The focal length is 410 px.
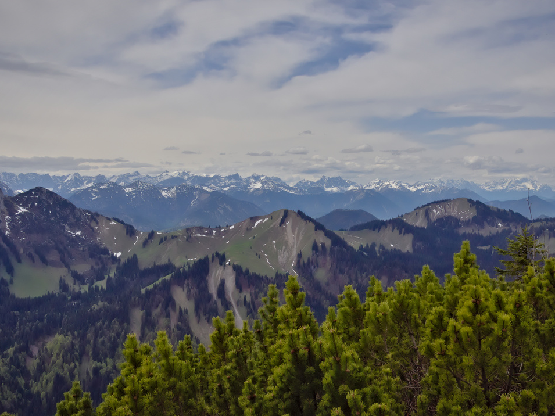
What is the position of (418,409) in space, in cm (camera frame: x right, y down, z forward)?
(418, 603, 1179)

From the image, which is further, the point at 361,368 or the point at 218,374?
the point at 218,374

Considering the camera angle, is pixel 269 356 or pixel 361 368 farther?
pixel 269 356

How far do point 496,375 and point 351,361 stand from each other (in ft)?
13.1

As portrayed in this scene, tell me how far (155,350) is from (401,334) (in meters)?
9.09

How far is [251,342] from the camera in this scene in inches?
710

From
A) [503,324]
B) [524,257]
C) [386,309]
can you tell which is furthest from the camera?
[524,257]

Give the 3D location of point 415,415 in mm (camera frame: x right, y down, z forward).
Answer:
(4385, 6622, 12628)

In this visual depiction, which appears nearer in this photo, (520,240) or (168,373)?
(168,373)

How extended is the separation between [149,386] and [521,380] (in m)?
11.8

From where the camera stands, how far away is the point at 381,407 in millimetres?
10309

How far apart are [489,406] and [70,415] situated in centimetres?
1670

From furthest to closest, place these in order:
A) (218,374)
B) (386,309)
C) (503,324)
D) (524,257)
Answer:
(524,257) > (218,374) > (386,309) > (503,324)

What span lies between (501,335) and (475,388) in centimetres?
169

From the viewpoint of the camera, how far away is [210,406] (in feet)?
51.7

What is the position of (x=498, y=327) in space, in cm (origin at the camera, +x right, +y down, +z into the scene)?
(587, 321, 1051)

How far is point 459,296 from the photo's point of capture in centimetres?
1260

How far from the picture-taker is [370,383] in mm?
12213

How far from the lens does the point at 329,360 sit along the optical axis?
37.6 feet

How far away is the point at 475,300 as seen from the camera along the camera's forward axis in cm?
1109

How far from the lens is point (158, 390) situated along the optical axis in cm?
1429

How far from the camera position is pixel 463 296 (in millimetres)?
12088

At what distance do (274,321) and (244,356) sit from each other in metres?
2.73
